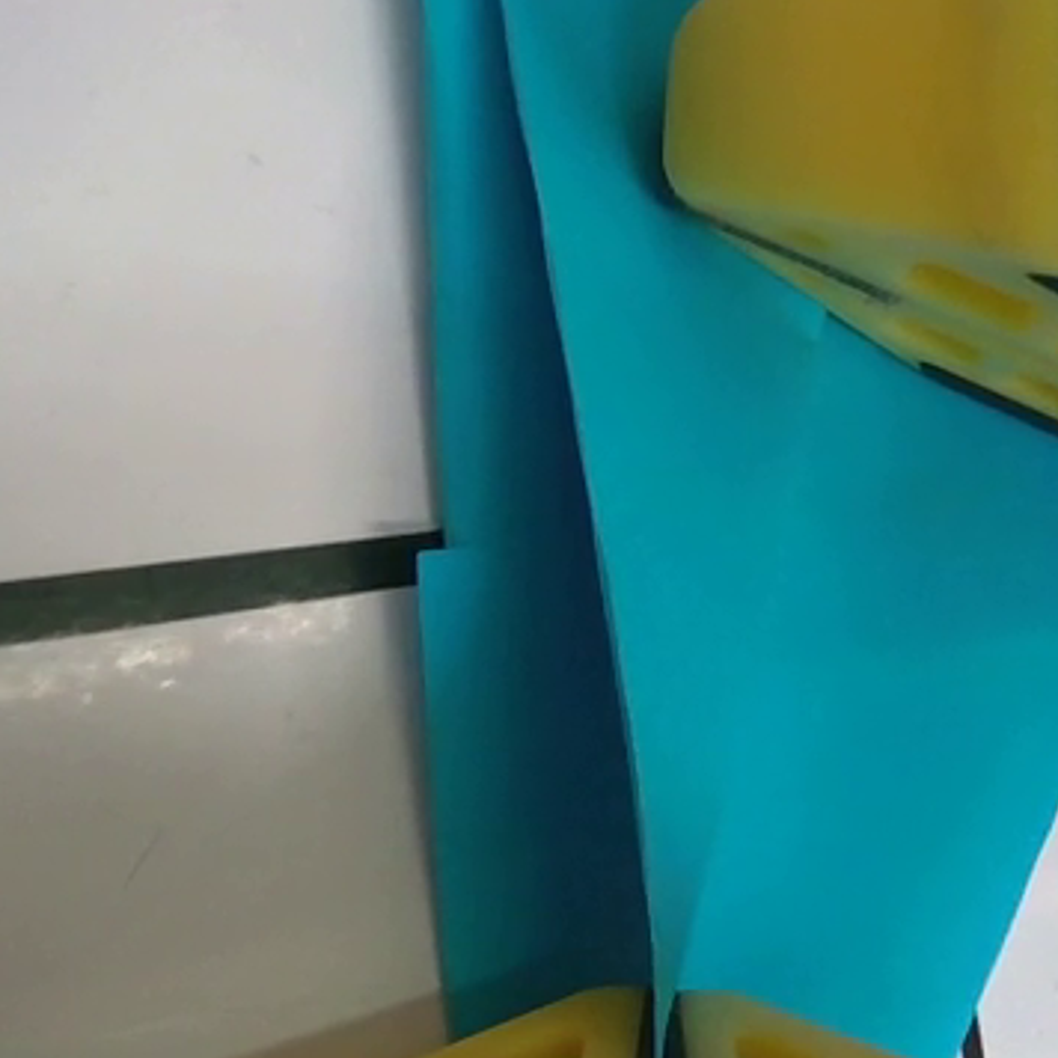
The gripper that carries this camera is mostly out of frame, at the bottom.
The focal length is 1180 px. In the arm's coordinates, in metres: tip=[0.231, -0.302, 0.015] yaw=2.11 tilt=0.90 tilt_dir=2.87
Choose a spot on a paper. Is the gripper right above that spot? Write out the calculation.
Paper: pixel (830, 581)
Spot straight below the gripper: (600, 1027)
Offset right in the image ≈ 0.024 m
Offset up in the image ≈ 0.039 m
Image right, in the arm's axes = (cos(yaw), sin(yaw)) = (cos(2.11), sin(2.11)) = (-0.513, 0.858)
Image up, in the arm's axes = (-sin(yaw), cos(yaw)) = (-0.858, -0.513)
Move = offset right × image right + offset up × image up = 0.024 × (-0.513, 0.858) + 0.039 × (-0.858, -0.513) = (-0.046, 0.001) m
Goal = tip + move = (0.231, -0.302) + (-0.046, 0.001) = (0.185, -0.301) m
Distance to move = √((-0.046)² + 0.001²) = 0.046 m
Lined up (within 0.02 m)? 0.046 ≥ 0.02, so no
